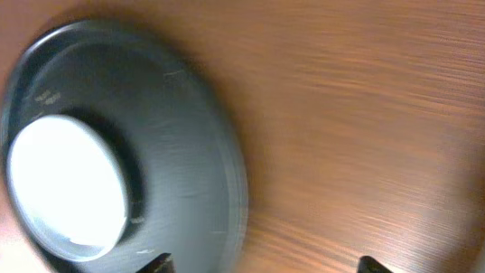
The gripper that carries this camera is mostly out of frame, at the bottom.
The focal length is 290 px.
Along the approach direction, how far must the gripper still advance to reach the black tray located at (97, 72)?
27.7cm
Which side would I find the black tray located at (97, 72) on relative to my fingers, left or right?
left
